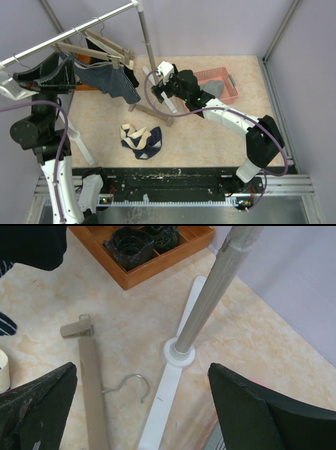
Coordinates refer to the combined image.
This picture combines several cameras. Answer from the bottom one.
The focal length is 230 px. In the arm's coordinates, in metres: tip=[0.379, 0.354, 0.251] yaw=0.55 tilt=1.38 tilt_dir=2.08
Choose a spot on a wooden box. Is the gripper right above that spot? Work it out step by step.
Wooden box: pixel (174, 253)
Where the gripper would land: (119, 421)
Offset right in the picture ≈ 0.090 m
Offset up in the picture ≈ 0.328 m
Picture right, in the arm's axes = (cos(yaw), sin(yaw)) = (cos(0.55), sin(0.55)) = (0.853, 0.523)
Picture up, in the arm's axes = (-sin(yaw), cos(yaw)) = (-0.523, 0.853)
Move = offset right × picture right + offset up × picture up = 0.090 × (0.853, 0.523) + 0.328 × (-0.523, 0.853) = (-0.095, 0.327) m
Goal = tip + move = (0.379, 0.354) + (-0.095, 0.327) = (0.284, 0.681) m
Length of the move = √((-0.095)² + 0.327²) = 0.341 m
Lined up (within 0.02 m)? 0.341 ≥ 0.02, so no
